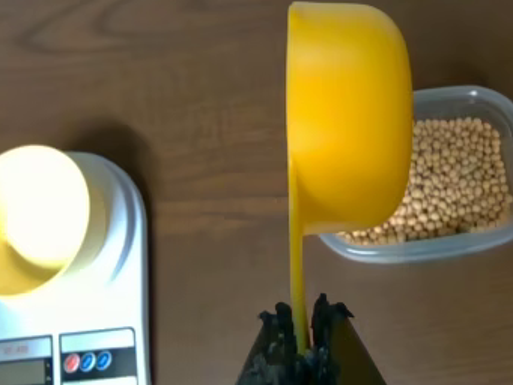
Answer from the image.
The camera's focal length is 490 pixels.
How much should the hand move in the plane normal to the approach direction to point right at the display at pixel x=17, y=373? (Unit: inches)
left: 9.0 inches; down: 9.6 inches
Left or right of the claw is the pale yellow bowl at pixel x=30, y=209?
left
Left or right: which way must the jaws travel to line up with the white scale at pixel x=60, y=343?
left
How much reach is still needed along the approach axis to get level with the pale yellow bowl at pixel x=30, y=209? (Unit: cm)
29.3 centimeters
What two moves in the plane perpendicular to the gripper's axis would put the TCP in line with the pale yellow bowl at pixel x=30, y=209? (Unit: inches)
left: 8.9 inches; down: 5.0 inches
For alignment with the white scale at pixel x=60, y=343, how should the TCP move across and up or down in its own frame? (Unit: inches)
left: 7.6 inches; down: 8.7 inches
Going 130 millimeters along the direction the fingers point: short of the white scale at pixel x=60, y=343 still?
yep
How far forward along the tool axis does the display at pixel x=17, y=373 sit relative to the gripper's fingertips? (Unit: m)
0.224 meters
